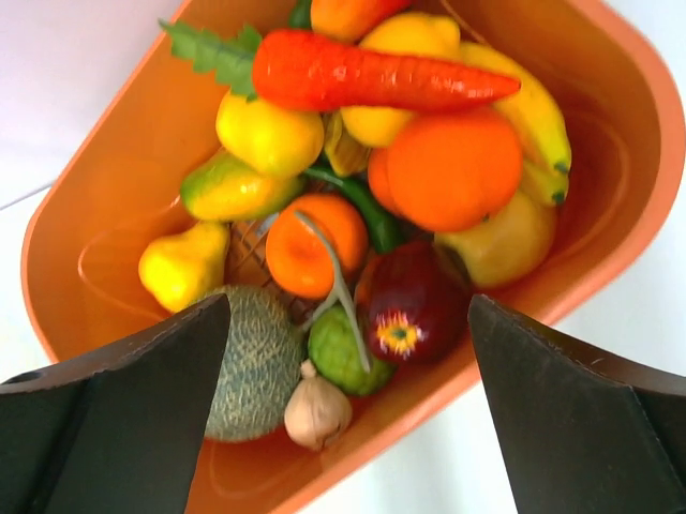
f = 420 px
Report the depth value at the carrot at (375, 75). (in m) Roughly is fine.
about 0.19 m
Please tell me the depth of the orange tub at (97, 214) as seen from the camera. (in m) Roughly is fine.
about 0.34 m
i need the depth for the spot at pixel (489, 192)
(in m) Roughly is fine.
about 0.19 m
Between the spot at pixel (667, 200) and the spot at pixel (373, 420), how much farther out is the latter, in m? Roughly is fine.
about 0.09 m
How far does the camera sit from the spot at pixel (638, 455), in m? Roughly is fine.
about 0.06 m
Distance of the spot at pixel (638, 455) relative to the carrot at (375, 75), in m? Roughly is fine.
about 0.17 m
